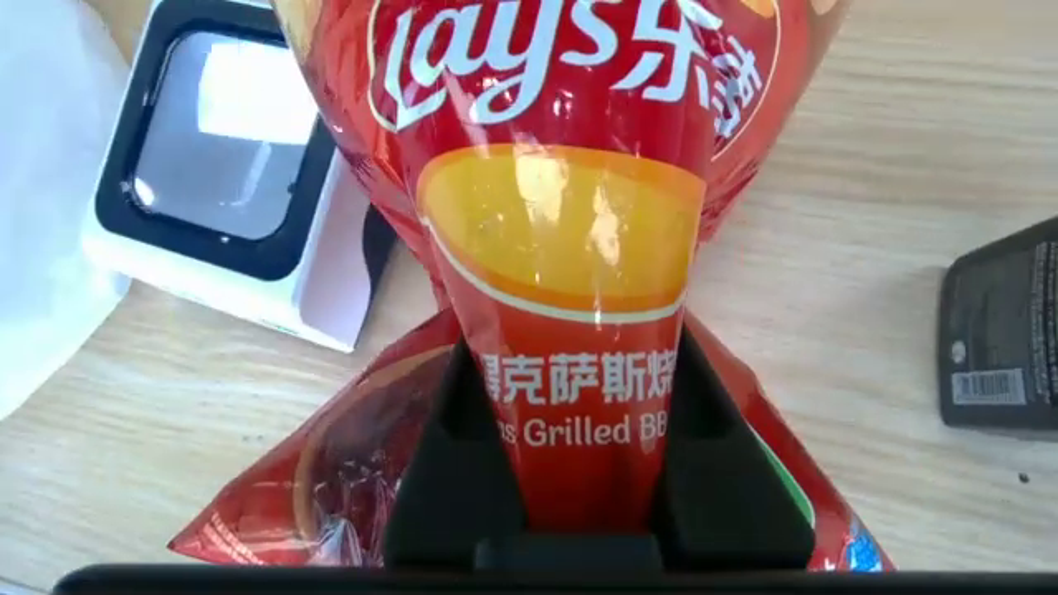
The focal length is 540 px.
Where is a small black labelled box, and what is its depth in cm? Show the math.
Pixel: (1000, 331)
Opposite edges: (996, 242), (996, 427)
Apparent size = 427 - 242 = 185 px
True size ≈ 6.0 cm
Depth = focal length × true size / apparent size = 540 × 6.0 / 185 = 17.5 cm
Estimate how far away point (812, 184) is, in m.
0.226
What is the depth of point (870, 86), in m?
0.231
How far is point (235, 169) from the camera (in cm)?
18.8
